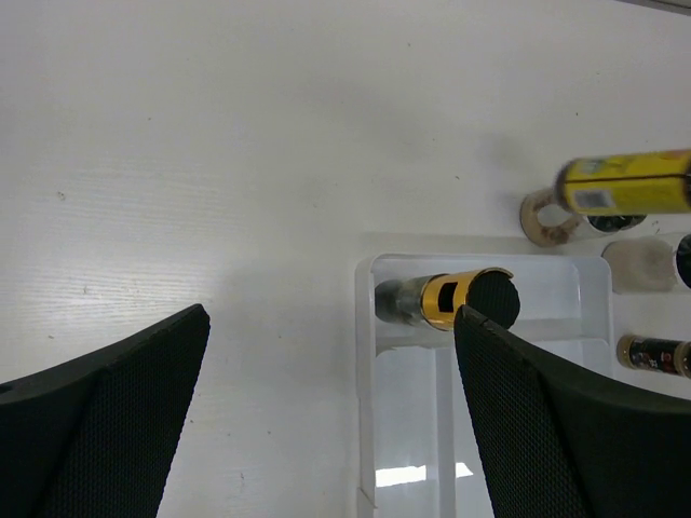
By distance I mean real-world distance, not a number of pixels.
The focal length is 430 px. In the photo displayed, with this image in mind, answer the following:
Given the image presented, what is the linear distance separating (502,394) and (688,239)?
1.413 ft

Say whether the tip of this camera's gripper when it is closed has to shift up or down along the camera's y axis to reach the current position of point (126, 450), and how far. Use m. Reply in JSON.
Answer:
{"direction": "down", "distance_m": 0.026}

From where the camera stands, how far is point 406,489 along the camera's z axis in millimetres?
403

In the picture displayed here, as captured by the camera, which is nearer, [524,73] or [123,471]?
[123,471]

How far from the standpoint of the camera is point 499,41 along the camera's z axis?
1.573ft

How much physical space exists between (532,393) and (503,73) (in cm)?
48.3

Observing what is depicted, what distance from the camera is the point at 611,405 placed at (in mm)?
62

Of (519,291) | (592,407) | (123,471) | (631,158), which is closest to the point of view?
(592,407)

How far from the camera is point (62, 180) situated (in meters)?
0.349

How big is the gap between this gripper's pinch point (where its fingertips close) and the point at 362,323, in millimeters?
248

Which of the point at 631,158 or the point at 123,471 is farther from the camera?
the point at 631,158

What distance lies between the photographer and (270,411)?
1.244 ft

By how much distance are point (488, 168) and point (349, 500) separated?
0.364 meters

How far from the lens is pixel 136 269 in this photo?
0.359m

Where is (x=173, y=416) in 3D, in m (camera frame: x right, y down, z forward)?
(-0.049, 0.044, 0.120)

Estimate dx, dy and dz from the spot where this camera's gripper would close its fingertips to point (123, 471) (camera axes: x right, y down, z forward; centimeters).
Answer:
(-4.4, 3.0, -5.5)

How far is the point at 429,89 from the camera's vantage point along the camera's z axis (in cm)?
45.0

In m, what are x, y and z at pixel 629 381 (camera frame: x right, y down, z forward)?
(0.333, 0.139, 0.490)

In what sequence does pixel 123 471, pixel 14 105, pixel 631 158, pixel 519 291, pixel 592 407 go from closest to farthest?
pixel 592 407 < pixel 123 471 < pixel 631 158 < pixel 14 105 < pixel 519 291

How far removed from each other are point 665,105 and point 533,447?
2.100 feet

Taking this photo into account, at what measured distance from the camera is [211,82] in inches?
15.30

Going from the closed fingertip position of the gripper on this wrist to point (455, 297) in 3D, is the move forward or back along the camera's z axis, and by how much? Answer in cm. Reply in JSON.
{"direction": "forward", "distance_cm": 11.1}

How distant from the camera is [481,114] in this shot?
1.524ft

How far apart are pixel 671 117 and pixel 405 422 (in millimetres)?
517

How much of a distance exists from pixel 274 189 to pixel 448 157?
0.188 m

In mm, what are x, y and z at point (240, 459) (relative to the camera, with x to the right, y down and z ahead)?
(-92, 172, 369)
